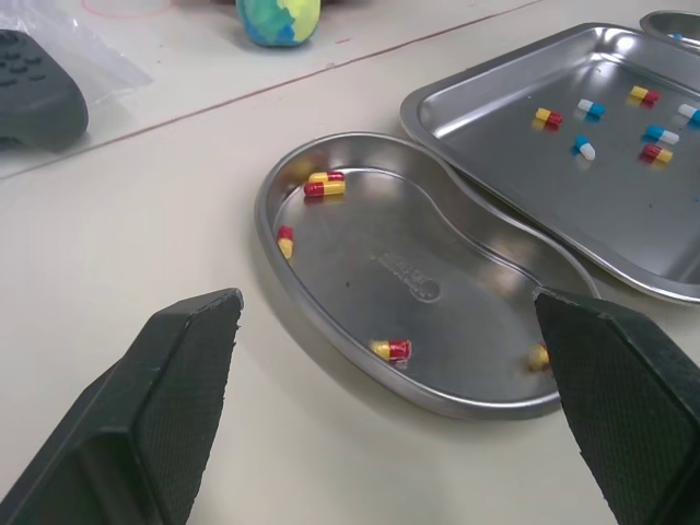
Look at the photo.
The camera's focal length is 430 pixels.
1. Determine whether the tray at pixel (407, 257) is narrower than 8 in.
yes
